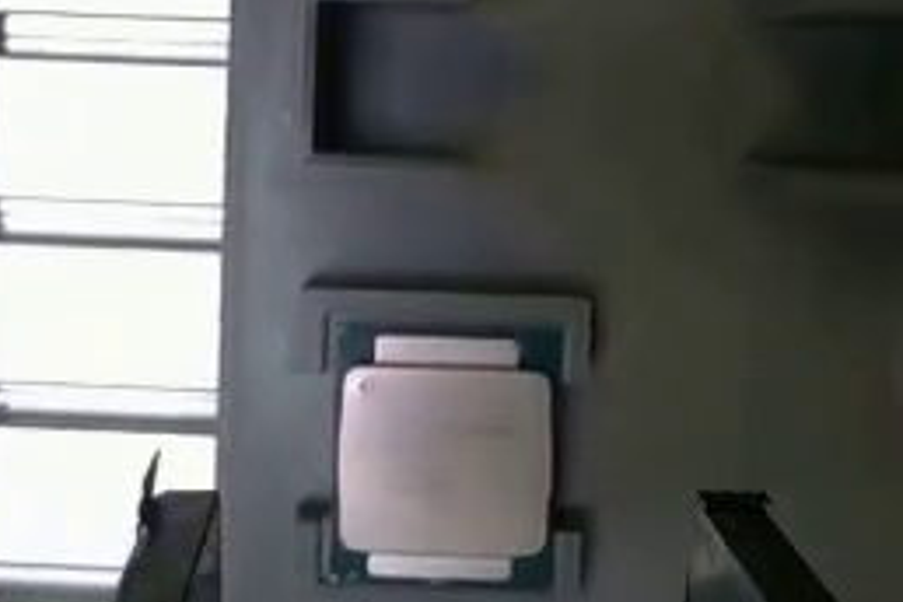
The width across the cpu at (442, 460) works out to 4 cm.
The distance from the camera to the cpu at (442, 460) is 27 cm.
